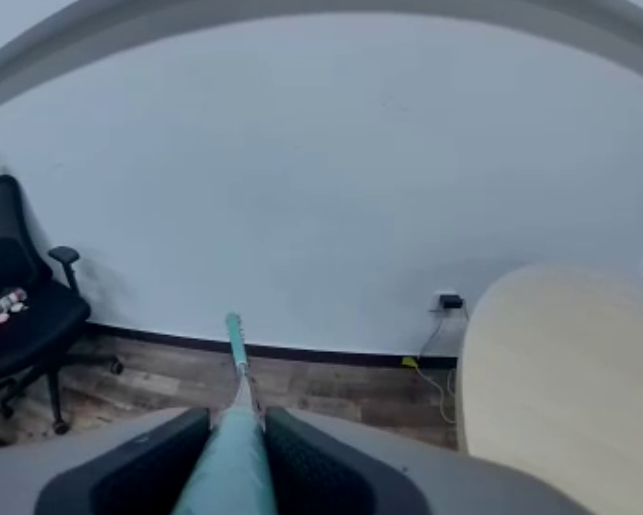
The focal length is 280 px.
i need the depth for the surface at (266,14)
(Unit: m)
~0.650m.
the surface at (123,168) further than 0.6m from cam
Yes.
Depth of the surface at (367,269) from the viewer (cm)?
~106.8cm.
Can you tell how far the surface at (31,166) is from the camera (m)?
~0.794m.
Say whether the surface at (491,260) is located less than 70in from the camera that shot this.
Yes.
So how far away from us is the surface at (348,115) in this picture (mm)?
~803mm.
